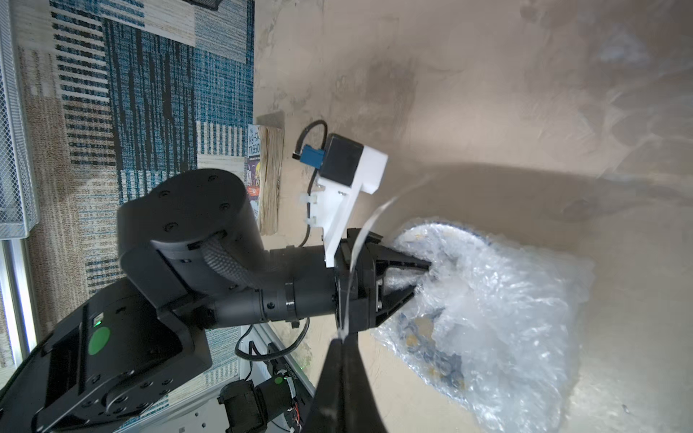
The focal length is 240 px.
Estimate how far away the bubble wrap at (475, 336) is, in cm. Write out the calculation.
Actual span ~ 11.3 cm
Edge pixels: (463, 405), (493, 236)
Span in the image = sqrt((493 - 463)**2 + (405 - 236)**2) = 172 px
Depth = focal length * actual span / span in the image = 240 * 11.3 / 172 = 15.8 cm
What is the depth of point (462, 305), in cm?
17.3
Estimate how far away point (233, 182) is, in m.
0.153
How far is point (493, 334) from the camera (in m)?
0.152
